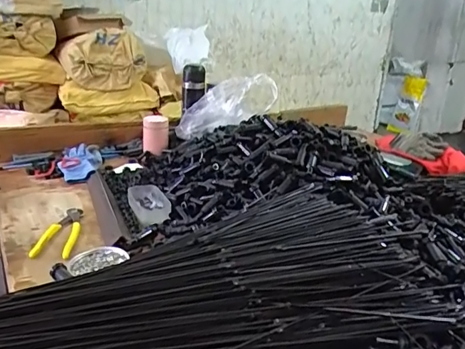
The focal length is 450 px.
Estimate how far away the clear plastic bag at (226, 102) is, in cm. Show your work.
Edges: (174, 129), (278, 90)
Actual size ≈ 28.6 cm
Apparent size = √((278 - 174)² + (129 - 90)²) = 111 px
Distance = focal length × actual size / apparent size = 450 × 28.6 / 111 = 115.9 cm
